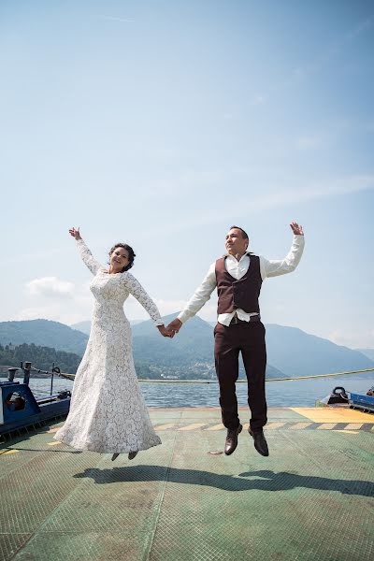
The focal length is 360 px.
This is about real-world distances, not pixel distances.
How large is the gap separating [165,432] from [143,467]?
6.11 ft

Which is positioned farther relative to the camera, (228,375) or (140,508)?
(228,375)

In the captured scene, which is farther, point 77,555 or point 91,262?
point 91,262

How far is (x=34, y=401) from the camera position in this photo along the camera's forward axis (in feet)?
20.2

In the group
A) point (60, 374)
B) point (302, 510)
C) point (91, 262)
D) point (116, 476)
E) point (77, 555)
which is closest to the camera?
point (77, 555)

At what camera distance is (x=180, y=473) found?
3.52 m

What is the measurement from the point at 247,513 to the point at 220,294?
6.67ft

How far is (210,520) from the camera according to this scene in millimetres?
2436

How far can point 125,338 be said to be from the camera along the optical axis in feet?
12.8

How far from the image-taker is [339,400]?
366 inches

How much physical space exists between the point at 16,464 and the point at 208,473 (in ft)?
6.97

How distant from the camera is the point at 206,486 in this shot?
3121 millimetres

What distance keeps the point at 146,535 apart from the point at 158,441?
5.34ft

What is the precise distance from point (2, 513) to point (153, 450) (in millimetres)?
2170

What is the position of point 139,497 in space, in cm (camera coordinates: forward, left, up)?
(286, 38, -173)

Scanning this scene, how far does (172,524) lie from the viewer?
239cm

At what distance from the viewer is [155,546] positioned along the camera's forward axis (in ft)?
6.86

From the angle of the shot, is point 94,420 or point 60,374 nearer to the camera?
point 94,420

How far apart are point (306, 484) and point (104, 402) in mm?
2033

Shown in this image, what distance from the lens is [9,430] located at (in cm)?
525

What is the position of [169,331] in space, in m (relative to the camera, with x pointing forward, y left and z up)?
(4.14, 0.20, -0.59)

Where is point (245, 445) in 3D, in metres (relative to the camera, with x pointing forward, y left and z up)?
(4.65, -0.76, -2.14)

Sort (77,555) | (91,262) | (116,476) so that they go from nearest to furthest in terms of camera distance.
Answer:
(77,555) → (116,476) → (91,262)
